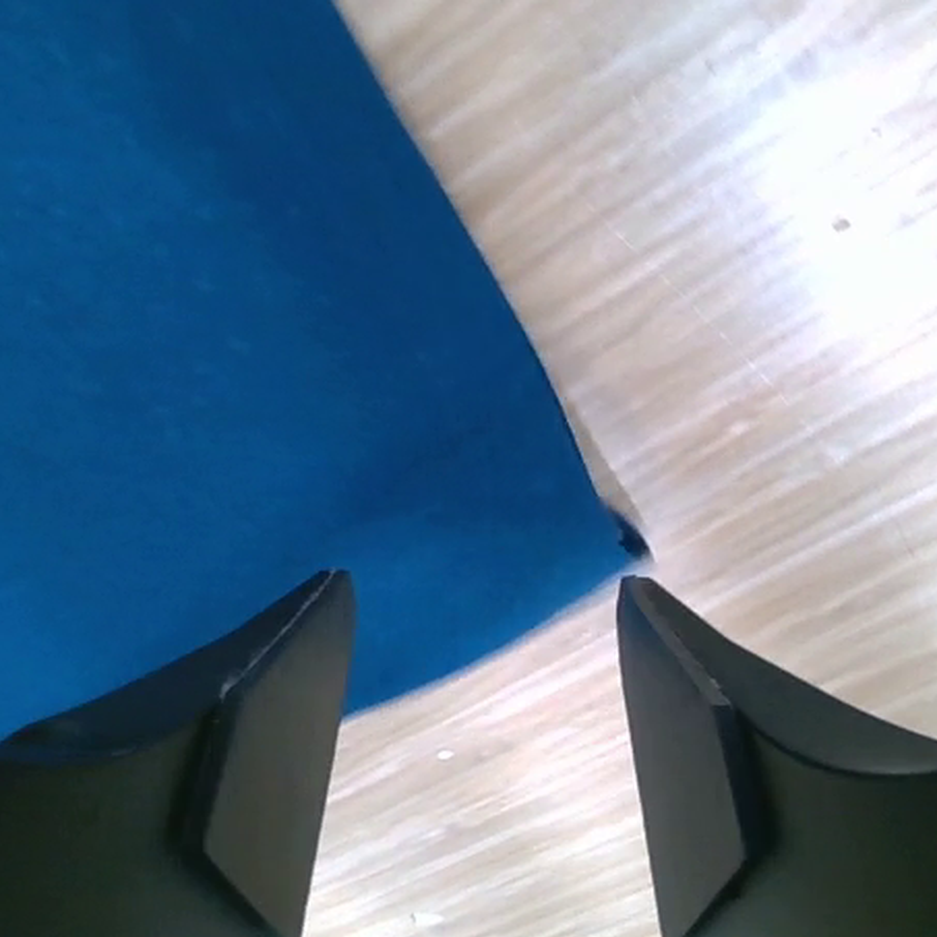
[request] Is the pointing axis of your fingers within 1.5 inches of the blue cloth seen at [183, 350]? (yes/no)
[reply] No.
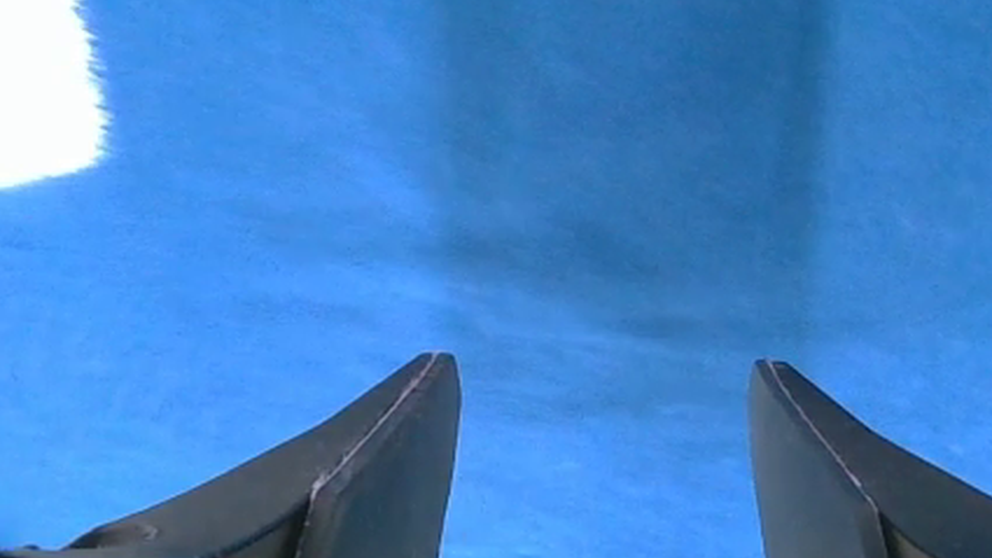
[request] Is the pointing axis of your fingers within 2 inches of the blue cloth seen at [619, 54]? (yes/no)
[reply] Yes.
